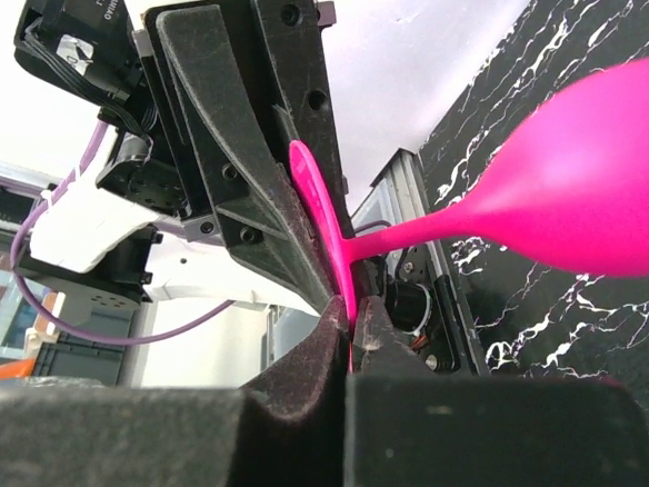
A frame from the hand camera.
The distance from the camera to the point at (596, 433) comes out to 3 centimeters.
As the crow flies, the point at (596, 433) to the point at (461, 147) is 65 centimeters.
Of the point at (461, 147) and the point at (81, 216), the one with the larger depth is the point at (461, 147).
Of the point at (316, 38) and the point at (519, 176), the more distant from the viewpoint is the point at (316, 38).
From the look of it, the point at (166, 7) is 17 centimeters from the camera.
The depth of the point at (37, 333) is 234 centimeters.
